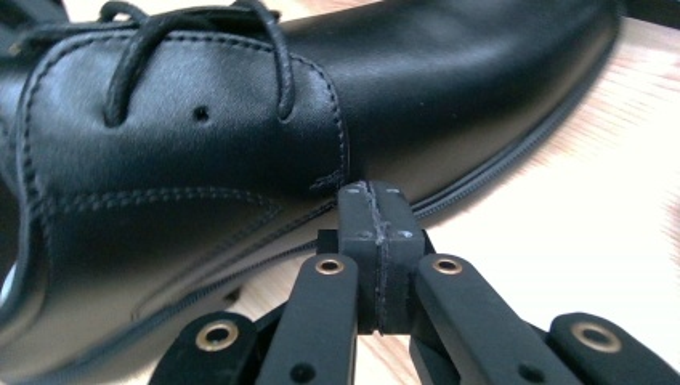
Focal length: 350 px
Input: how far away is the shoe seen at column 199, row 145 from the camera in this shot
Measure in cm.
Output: approx. 8.0 centimetres
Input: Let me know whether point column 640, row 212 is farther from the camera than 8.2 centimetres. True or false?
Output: true
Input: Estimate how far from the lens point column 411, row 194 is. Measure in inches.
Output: approx. 4.7 inches
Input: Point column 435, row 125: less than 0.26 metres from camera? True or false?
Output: true
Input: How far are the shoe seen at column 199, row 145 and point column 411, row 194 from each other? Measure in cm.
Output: approx. 7.0 centimetres
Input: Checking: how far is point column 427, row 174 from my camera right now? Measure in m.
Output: approx. 0.114 metres
